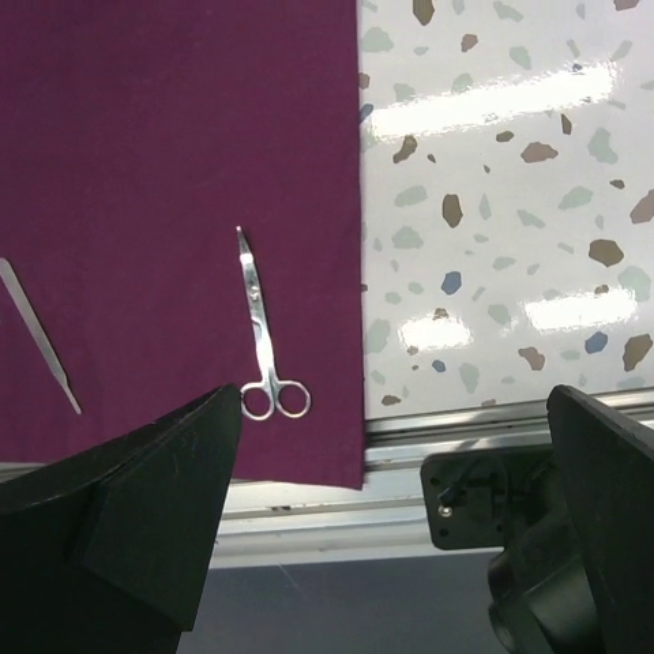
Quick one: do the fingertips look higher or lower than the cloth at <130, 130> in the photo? In the photo, the fingertips appear lower than the cloth at <130, 130>.
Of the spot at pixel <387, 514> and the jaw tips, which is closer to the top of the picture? The jaw tips are closer to the top edge than the spot at pixel <387, 514>.
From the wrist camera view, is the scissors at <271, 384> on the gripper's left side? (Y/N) Y
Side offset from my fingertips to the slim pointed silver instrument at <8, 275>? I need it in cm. Probably 28.2 cm to the left.
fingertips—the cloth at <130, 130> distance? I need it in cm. Distance is 30.6 cm.
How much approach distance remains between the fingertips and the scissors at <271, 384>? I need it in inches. 5.2 in or so.
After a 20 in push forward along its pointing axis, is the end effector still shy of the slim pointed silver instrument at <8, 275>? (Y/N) N
